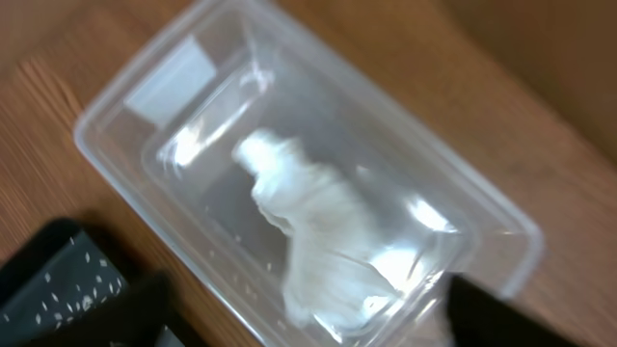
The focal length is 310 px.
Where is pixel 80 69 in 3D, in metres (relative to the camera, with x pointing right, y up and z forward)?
(-0.273, 0.124, 0.368)

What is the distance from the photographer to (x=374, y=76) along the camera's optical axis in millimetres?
353

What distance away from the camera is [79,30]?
37.8 cm

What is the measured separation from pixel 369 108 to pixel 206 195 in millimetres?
192

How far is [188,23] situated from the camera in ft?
0.88

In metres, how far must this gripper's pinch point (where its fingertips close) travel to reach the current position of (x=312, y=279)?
0.21

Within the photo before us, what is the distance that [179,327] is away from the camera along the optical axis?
0.31m

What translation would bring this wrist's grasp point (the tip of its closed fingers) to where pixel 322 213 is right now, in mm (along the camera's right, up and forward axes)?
(13, -3, 199)

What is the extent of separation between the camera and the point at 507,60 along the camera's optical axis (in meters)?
0.34

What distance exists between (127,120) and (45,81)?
0.19m

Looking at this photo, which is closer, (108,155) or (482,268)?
(108,155)

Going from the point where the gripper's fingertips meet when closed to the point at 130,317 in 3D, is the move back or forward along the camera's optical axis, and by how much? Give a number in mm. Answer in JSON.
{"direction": "back", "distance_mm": 26}

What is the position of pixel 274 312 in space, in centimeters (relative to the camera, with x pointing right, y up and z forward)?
(-3.6, -13.8, 31.2)

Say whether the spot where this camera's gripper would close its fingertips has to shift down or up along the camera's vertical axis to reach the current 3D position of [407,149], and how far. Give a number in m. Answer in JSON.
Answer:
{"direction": "up", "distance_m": 0.056}

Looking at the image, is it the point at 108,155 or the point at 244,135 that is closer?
the point at 108,155

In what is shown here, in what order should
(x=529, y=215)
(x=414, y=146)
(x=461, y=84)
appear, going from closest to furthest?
(x=414, y=146)
(x=529, y=215)
(x=461, y=84)

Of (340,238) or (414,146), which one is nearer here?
(414,146)

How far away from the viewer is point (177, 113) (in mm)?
318

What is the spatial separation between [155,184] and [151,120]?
0.246ft

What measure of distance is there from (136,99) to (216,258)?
6.68 inches

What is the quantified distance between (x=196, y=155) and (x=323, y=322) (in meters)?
0.22

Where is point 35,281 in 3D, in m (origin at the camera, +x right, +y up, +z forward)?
(-0.287, -0.112, 0.324)

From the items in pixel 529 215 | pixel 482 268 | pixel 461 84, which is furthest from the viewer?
pixel 461 84

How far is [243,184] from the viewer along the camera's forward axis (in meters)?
0.33

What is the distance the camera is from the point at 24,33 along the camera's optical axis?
1.244 ft

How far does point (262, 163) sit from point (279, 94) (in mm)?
90

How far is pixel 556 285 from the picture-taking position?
307 millimetres
